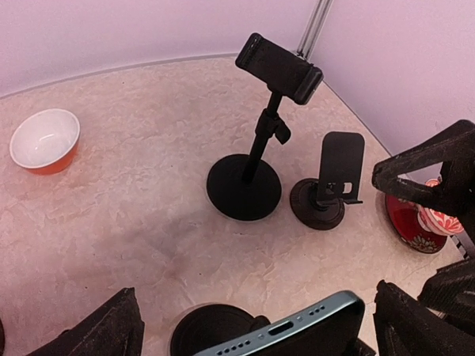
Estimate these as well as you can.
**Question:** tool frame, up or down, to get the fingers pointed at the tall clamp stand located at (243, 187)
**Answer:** Down.

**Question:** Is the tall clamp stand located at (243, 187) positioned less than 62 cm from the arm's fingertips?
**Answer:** Yes.

